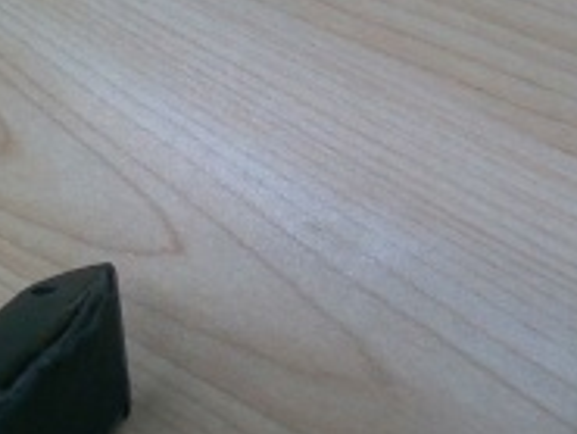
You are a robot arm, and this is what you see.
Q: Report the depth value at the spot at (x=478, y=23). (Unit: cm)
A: 14.5 cm
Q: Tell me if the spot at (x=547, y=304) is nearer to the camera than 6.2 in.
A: yes
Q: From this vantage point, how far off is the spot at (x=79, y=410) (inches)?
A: 3.1 in
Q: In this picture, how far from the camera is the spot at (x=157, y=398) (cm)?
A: 11.4 cm
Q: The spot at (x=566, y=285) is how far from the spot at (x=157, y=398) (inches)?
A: 2.9 in
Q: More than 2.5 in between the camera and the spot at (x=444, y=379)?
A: yes
